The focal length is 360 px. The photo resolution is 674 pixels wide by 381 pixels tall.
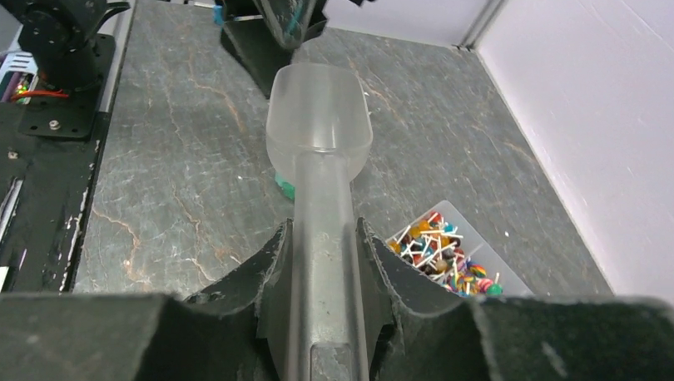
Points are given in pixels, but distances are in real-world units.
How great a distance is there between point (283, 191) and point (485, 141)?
0.398m

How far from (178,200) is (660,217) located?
65.6 centimetres

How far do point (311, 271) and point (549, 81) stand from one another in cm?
73.4

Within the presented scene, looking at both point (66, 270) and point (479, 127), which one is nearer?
point (66, 270)

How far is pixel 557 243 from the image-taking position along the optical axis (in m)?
0.567

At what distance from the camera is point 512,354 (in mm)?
32

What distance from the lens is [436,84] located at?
0.713m

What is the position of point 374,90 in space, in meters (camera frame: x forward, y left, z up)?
(0.646, -0.068, 0.180)

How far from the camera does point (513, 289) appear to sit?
17.15 inches

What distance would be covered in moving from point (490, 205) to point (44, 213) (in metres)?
0.583

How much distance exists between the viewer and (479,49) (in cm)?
86.9

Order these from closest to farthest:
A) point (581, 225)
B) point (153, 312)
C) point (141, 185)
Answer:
point (153, 312) < point (141, 185) < point (581, 225)

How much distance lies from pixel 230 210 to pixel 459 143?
16.20 inches

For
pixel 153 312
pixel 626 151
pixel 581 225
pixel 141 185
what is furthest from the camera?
pixel 581 225

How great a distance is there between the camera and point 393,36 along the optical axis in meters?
0.767

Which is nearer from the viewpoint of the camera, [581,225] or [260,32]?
[260,32]

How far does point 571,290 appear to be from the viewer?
0.521 m

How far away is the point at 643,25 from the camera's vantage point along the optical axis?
1.767 ft

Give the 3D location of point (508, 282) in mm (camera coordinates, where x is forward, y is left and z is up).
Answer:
(439, -209, -112)

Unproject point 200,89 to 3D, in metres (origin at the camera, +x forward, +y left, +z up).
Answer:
(0.528, 0.203, 0.150)

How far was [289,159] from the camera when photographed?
17.5 centimetres

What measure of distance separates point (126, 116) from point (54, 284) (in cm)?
22.6
